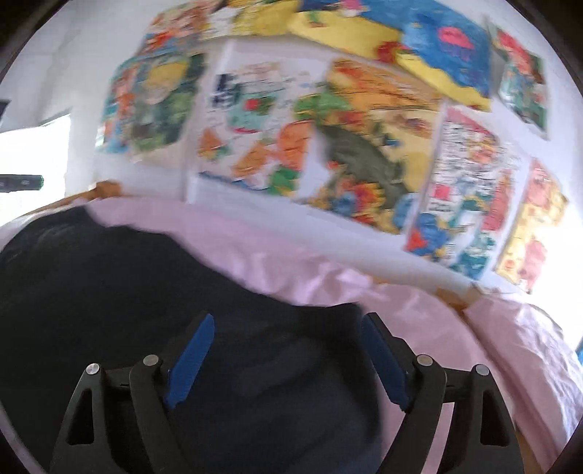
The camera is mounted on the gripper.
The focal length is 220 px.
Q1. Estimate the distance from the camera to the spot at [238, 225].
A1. About 46.8 cm

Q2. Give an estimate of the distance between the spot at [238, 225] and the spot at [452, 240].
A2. About 49.6 cm

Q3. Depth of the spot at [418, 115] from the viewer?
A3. About 35.3 cm

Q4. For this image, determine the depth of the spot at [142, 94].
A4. About 45.0 cm

